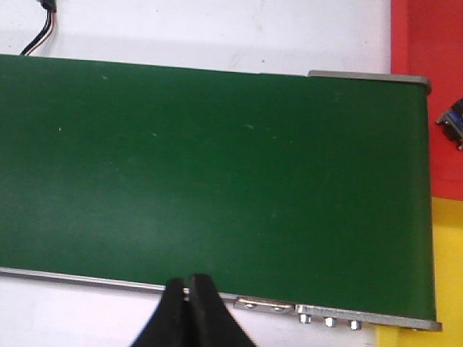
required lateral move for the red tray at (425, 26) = Right
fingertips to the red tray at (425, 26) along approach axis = 30 cm
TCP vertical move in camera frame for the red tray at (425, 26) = Up
